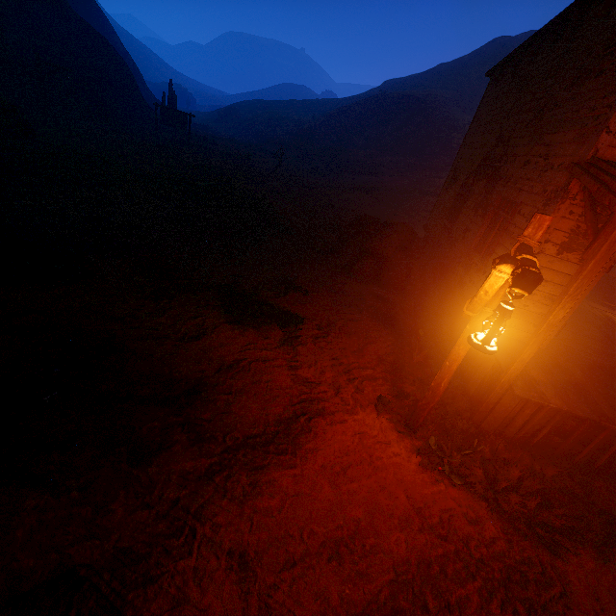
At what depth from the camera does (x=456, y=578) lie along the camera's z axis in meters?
3.20

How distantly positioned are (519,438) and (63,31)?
3592cm

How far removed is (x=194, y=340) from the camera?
17.4 ft

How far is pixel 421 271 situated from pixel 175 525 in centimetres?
873

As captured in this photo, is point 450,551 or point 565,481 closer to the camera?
point 450,551

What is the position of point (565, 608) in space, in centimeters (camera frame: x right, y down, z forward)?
(268, 314, 321)

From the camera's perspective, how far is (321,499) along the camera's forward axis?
3.55 meters

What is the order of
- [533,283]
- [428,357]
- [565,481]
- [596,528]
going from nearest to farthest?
[533,283] < [596,528] < [565,481] < [428,357]

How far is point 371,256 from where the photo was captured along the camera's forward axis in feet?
31.7

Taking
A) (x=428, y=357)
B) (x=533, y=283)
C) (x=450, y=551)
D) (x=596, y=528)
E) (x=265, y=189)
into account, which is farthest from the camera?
(x=265, y=189)

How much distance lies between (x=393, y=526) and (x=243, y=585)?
5.67 feet

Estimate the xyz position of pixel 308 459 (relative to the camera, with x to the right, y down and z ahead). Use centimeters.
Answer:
(1, 194, 394)

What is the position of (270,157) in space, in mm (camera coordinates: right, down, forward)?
(-3899, -15849, 32406)

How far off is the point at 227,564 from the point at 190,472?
0.99 metres

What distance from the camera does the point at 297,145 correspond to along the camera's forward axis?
3659 cm

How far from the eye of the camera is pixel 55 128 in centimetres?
1677

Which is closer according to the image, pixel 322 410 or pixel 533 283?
pixel 533 283

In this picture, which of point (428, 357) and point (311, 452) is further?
point (428, 357)

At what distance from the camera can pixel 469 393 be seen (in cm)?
579

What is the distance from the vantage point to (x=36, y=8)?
70.4 ft

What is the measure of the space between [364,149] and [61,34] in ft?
95.5

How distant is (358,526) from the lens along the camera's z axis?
340 cm

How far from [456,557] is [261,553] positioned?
2157 mm
